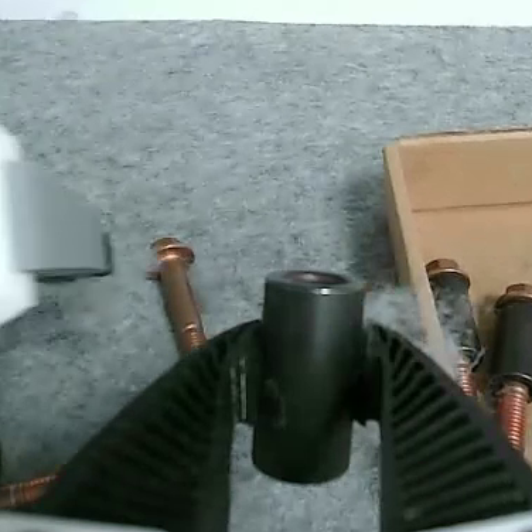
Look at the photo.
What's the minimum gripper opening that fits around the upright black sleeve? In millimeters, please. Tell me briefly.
I'd put it at 19 millimetres.

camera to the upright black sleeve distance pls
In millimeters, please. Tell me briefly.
Roughly 117 millimetres.

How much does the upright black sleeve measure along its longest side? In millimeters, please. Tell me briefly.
It measures roughly 39 millimetres.

